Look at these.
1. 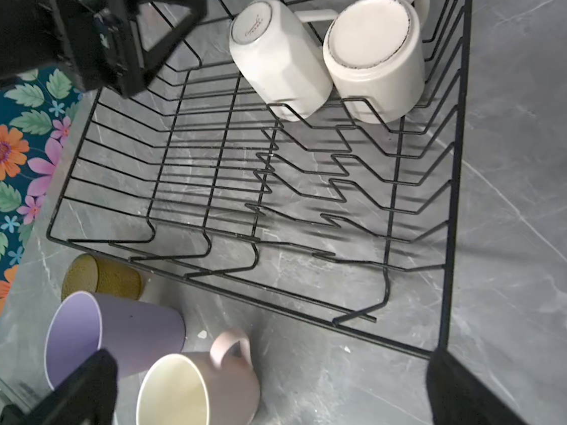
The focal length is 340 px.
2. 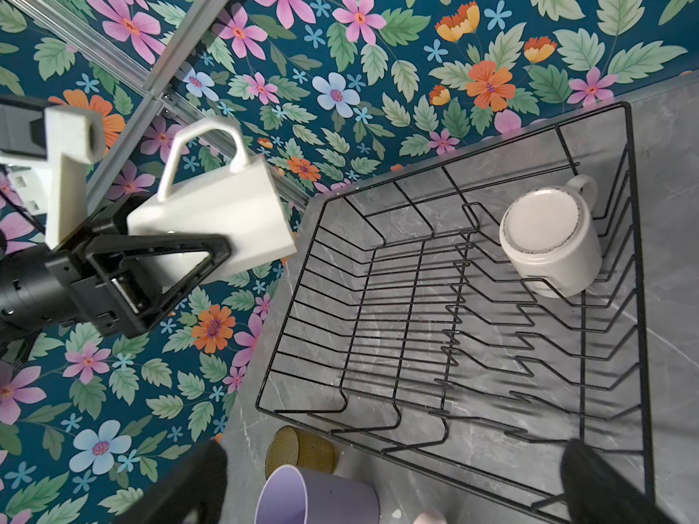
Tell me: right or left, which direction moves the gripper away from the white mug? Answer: Left.
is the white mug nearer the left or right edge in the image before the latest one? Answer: Left.
